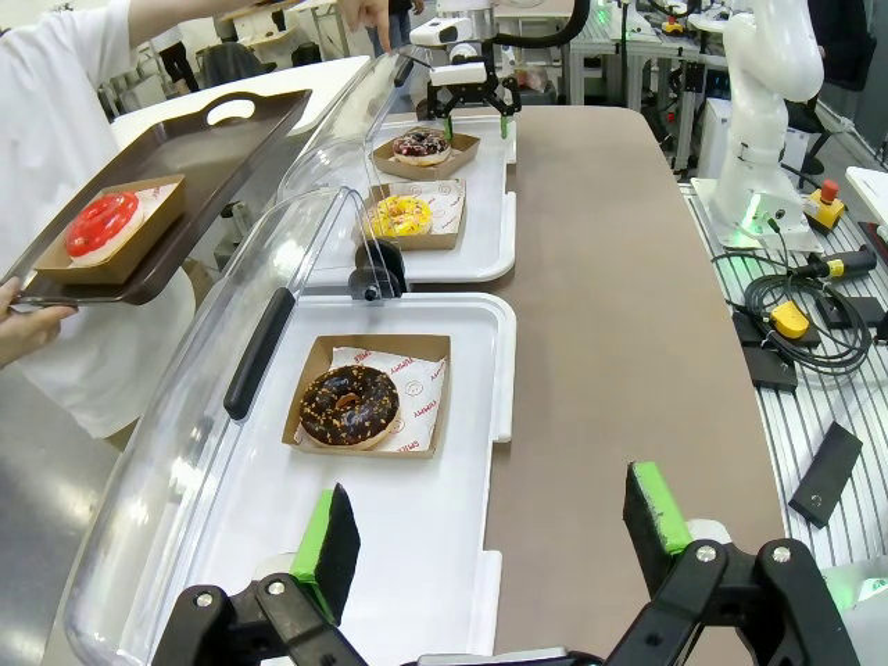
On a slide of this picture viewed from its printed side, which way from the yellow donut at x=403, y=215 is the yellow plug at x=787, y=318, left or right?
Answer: Right.
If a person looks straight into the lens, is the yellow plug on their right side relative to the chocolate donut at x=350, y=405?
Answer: No.
